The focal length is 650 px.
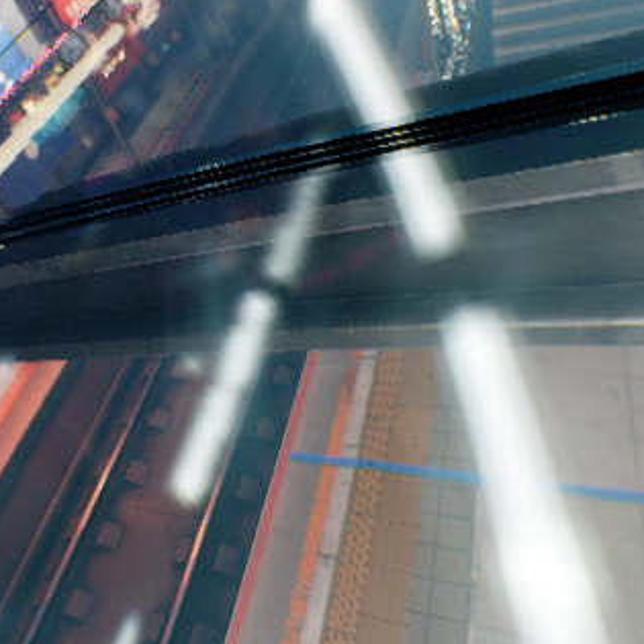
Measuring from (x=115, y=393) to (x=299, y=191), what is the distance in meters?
11.9

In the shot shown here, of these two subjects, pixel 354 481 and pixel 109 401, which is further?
pixel 109 401

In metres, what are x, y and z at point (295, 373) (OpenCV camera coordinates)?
(-0.52, 0.79, 11.52)

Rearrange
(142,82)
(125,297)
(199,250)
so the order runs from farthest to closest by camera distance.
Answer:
(142,82)
(125,297)
(199,250)

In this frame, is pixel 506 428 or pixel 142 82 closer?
pixel 506 428

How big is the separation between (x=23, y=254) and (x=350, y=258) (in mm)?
719

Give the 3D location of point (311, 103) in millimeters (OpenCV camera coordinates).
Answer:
(-289, -6022, 17336)

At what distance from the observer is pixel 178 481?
1076cm

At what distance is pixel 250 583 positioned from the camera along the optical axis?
816 cm

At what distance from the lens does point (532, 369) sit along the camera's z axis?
8.97 meters

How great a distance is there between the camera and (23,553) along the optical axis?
10408 millimetres

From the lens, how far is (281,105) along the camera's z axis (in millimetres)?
17011

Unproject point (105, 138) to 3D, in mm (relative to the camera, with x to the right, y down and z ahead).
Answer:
(-5734, -4852, 16154)

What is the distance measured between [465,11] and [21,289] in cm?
1056

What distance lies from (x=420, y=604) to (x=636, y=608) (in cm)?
197

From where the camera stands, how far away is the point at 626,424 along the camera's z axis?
824 centimetres

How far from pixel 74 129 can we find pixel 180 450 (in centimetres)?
869

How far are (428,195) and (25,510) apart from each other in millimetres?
11258

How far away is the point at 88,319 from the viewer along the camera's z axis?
5.16 ft

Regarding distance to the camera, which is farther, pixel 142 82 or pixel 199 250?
pixel 142 82

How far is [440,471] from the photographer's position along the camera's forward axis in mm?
8449

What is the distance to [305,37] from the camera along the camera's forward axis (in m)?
20.2

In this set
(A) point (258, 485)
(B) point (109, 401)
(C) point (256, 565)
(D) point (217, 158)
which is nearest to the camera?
(D) point (217, 158)
